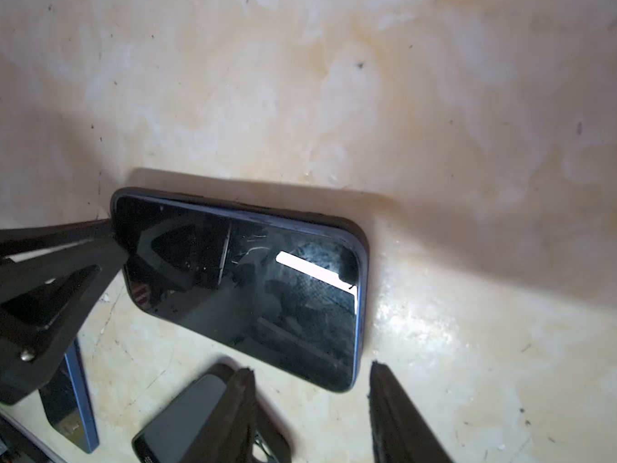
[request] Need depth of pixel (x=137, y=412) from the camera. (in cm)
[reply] 25.5
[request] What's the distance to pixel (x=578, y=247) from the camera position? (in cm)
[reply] 10.0
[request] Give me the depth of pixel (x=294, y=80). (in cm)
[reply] 12.2
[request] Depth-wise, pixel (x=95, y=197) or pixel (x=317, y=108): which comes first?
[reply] pixel (x=317, y=108)
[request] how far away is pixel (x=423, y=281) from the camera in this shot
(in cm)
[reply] 12.5
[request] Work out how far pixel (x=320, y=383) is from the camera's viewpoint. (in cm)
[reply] 15.3
